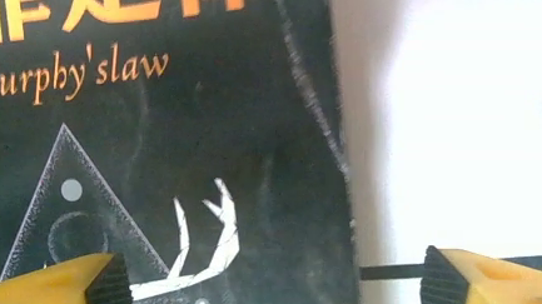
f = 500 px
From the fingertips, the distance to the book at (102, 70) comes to 72 mm.
